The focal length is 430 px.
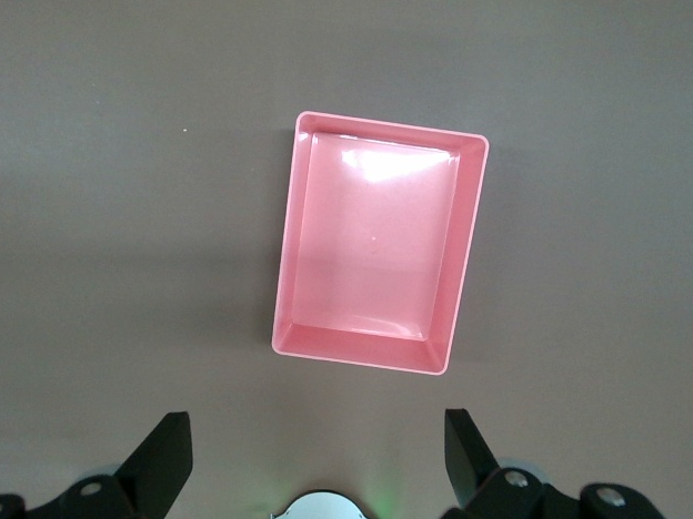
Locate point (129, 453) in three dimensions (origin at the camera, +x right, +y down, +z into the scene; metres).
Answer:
(-0.373, 0.333, 0.730)

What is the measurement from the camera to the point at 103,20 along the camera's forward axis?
1.997ft

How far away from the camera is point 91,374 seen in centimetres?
70.5

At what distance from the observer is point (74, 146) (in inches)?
25.23

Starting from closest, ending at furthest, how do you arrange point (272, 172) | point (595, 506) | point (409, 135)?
point (595, 506)
point (409, 135)
point (272, 172)

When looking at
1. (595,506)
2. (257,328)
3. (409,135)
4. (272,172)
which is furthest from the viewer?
(257,328)

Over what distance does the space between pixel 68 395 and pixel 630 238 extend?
935mm

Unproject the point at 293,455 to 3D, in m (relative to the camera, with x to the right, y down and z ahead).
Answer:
(-0.089, 0.331, 0.721)

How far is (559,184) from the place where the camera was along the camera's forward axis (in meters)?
0.633

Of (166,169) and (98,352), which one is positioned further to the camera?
(98,352)

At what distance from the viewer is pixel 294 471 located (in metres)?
0.727

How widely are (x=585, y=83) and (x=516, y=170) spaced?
5.95 inches

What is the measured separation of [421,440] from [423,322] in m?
0.207

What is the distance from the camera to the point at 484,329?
2.213 ft

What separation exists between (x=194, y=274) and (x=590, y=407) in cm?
67.1

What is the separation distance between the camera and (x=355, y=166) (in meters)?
0.635

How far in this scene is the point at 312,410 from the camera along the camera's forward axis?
0.706m

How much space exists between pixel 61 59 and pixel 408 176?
1.746 ft

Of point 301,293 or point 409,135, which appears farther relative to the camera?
point 301,293

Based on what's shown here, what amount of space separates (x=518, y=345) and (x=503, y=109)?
1.186 ft

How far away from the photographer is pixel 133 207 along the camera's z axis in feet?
2.148

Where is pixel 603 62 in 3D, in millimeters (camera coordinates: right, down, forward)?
(363, -279, 602)

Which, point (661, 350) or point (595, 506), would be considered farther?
point (661, 350)
